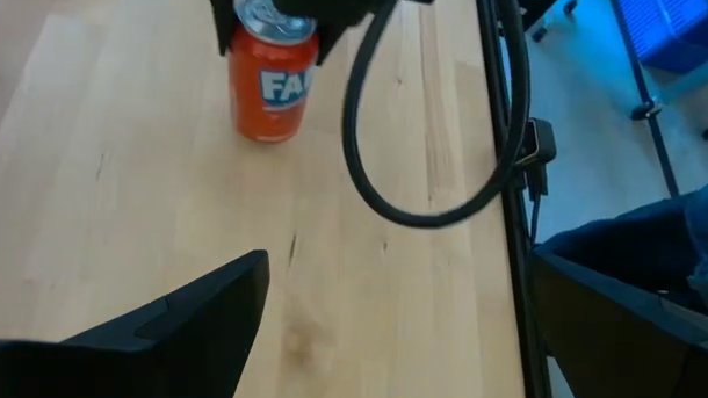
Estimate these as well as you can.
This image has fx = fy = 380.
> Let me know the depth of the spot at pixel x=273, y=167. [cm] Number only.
35.5
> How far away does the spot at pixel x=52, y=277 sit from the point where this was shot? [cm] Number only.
27.5
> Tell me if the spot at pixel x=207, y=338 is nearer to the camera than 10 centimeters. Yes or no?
yes
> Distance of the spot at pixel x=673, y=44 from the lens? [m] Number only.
1.980
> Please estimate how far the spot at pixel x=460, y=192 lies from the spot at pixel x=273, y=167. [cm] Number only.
20.2
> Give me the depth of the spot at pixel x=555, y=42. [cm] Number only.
194.9
